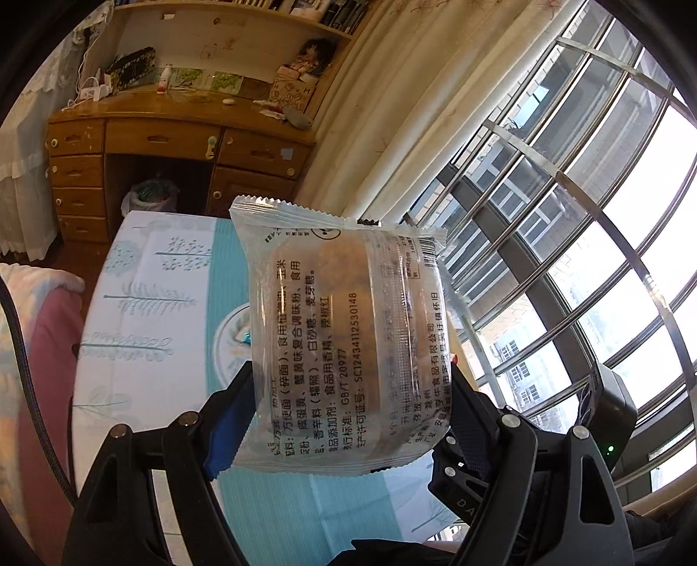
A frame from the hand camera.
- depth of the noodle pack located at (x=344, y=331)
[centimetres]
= 8.8
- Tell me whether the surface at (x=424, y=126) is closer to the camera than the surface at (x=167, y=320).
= no
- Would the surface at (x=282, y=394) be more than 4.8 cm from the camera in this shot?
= yes
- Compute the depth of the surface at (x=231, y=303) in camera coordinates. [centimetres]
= 40.3
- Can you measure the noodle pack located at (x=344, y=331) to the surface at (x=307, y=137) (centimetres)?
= 99.4
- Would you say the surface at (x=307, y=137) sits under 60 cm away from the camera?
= no
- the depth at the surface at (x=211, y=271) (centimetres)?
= 42.2
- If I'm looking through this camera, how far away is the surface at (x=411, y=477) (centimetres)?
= 34.5
